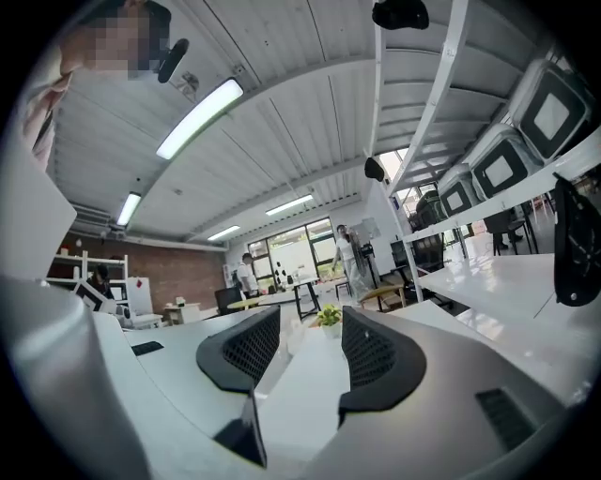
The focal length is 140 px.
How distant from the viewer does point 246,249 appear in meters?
5.102

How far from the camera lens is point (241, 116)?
4.455 feet

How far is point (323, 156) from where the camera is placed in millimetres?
2459

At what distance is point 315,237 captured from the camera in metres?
4.680

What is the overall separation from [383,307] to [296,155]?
3.018 meters

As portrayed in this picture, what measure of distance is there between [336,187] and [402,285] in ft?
10.930

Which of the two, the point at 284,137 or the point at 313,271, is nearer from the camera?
the point at 284,137

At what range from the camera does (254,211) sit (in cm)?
389.7

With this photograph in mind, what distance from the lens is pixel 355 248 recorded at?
1986mm

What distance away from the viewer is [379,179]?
3.777ft

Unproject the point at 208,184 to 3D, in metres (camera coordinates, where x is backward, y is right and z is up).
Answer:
(-2.297, -1.896, 1.067)

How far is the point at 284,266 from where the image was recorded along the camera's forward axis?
4.816 meters

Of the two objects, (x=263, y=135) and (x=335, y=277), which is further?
(x=335, y=277)

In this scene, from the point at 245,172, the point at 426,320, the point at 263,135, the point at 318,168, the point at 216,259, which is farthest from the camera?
the point at 216,259

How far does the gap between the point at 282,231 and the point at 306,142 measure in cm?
322.8

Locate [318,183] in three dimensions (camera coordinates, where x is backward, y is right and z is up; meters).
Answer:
(-3.382, 0.290, 1.408)

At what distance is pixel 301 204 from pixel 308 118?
2.717 metres
